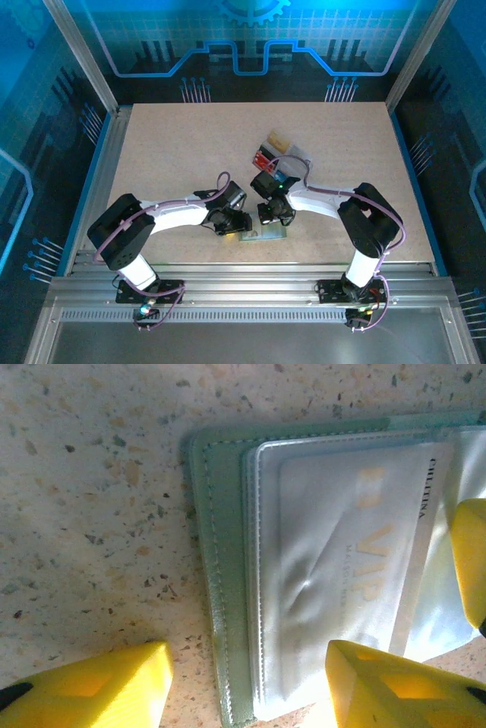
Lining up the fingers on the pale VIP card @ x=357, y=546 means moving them 3.4 cm right and 3.2 cm up.
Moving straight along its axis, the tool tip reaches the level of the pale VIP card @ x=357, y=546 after 1.3 cm.
